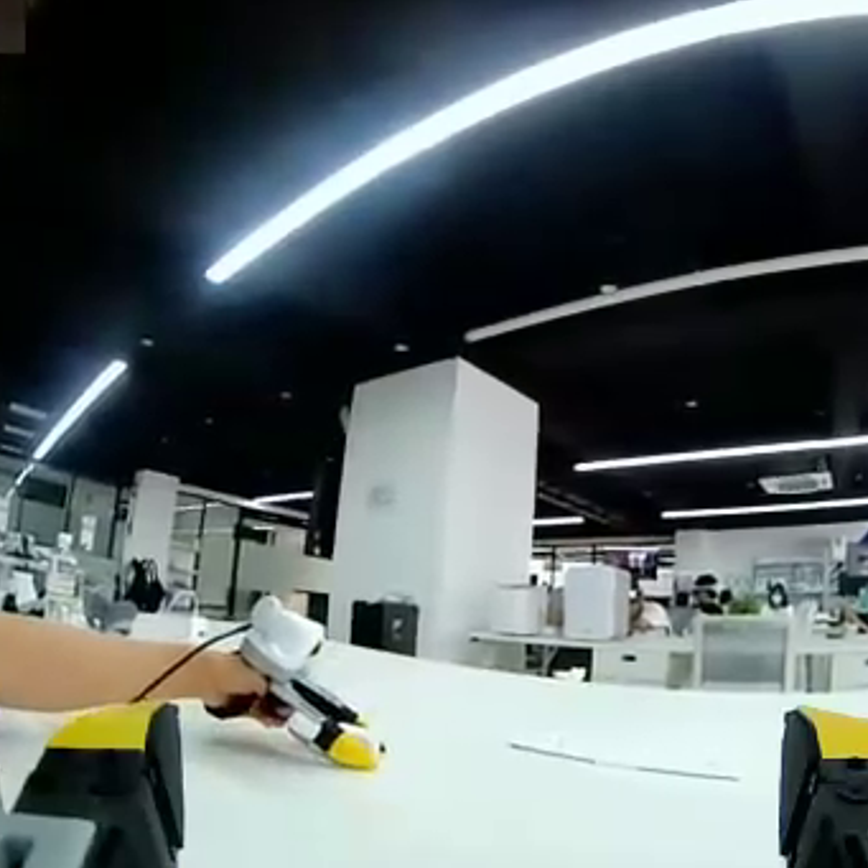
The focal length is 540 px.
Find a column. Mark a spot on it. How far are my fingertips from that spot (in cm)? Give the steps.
Where the fingertips would meet: pixel (525, 704), depth ~ 12.8 cm
Column: pixel (436, 505), depth ~ 345.1 cm
Forward = object depth - fingertip depth = 345.1 - 12.8 = 332.3 cm
Right of the fingertips ~ -29.6 cm
Down from the fingertips ~ 7.5 cm
Distance = sqrt(forward**2 + right**2 + down**2) = sqrt(332.3**2 + (-29.6)**2 + 7.5**2) = 333.7 cm
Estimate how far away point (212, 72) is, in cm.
155.4
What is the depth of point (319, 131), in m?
1.958
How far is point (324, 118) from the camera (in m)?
1.884
